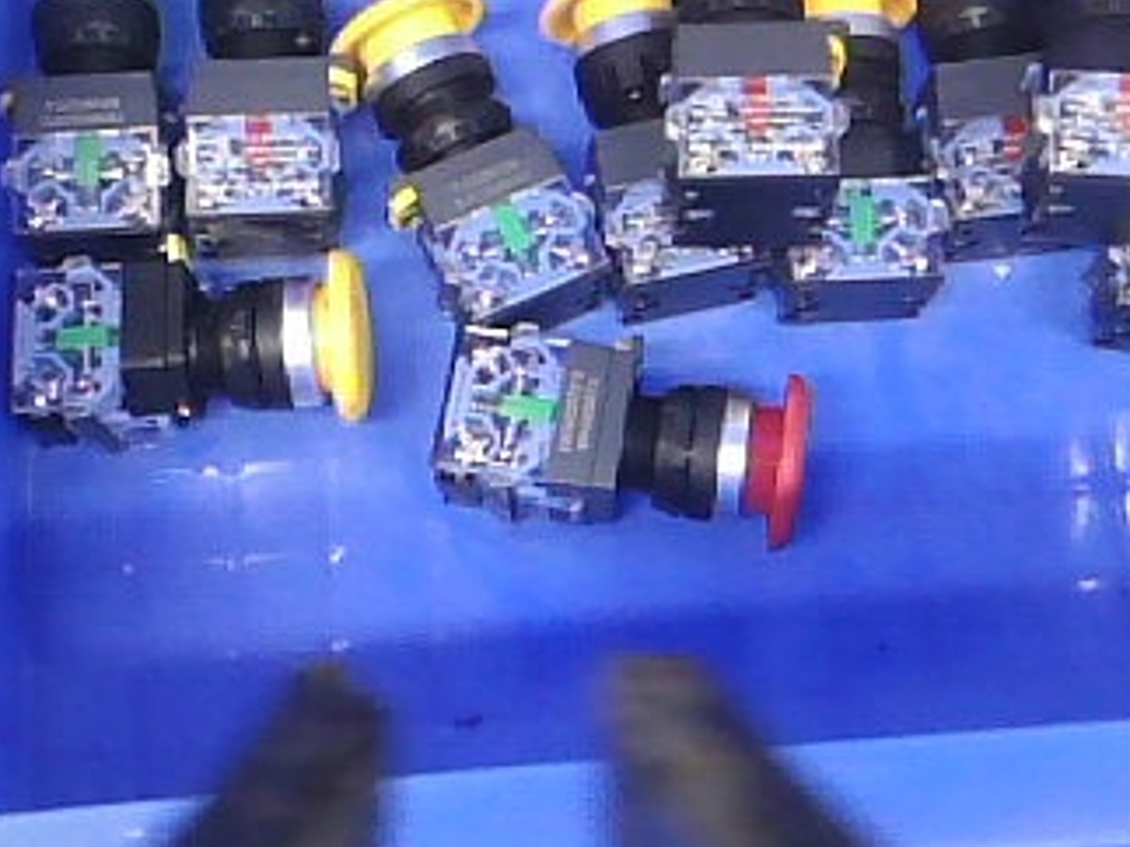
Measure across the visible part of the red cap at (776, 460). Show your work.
Physical size ≈ 3.2 cm
Opposite edges: (767, 543), (784, 390)
Apparent size = sqrt((784 - 767)^2 + (543 - 390)^2) = 154 px
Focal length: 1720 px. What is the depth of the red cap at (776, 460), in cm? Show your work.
Distance from the camera = focal length * physical size / apparent size = 1720 * 3.2 / 154 = 35.7 cm
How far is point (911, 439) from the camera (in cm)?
38.5
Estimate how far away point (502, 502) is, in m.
0.364
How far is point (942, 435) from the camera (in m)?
0.386
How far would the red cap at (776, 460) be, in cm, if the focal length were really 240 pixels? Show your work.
Distance from the camera = focal length * physical size / apparent size = 240 * 3.2 / 154 = 5.0 cm
